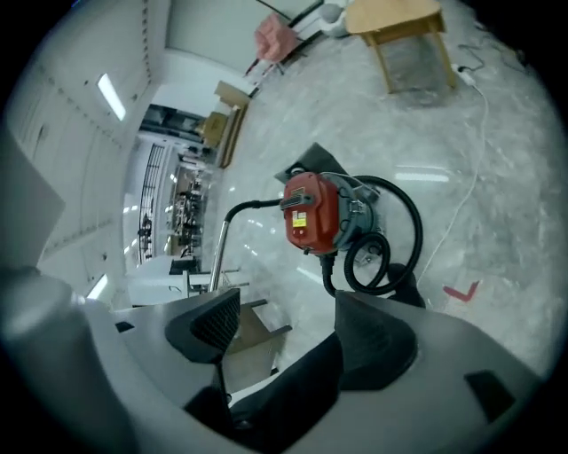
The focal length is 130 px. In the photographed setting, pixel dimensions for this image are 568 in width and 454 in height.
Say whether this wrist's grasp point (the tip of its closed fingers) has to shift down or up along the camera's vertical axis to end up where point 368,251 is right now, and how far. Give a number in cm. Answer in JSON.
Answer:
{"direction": "down", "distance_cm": 5.9}

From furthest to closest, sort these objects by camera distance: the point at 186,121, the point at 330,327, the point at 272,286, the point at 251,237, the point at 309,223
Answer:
the point at 186,121, the point at 251,237, the point at 272,286, the point at 330,327, the point at 309,223

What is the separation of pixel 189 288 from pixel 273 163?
1.697 meters

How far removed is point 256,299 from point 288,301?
60.6 cm

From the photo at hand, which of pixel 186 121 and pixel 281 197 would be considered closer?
pixel 281 197

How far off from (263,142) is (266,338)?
2.263 m

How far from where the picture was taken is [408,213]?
0.484 metres

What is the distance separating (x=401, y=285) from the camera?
42.6 cm

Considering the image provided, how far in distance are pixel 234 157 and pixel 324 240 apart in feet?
10.680

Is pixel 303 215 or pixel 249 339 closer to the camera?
pixel 303 215

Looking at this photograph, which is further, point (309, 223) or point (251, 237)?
point (251, 237)

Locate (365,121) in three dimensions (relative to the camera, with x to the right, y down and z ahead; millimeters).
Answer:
(508, -670, 645)

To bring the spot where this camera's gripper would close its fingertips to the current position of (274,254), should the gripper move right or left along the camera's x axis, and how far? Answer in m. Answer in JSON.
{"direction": "left", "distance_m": 0.091}

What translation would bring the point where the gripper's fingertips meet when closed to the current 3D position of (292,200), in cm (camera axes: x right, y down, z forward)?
(3.1, -13.5, 31.3)

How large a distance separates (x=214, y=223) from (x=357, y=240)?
12.630 ft

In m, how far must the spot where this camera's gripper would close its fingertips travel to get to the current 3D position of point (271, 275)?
1.256

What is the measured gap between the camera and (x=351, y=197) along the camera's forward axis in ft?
1.303

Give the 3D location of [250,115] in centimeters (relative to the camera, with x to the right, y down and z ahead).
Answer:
(-78.4, -254.9, 252.1)

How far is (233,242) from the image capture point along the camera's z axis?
2202 mm

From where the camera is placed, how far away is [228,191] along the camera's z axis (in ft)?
9.248

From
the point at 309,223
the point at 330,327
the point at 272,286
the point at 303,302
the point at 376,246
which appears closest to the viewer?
the point at 309,223

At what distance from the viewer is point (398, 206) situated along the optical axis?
1.719 feet

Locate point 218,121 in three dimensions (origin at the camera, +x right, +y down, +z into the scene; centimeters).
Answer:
(-206.7, -328.0, 332.5)

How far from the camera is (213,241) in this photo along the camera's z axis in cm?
355.2

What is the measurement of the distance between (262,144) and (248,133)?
3.208 feet

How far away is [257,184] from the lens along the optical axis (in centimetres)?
169.9

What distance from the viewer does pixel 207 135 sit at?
11.125ft
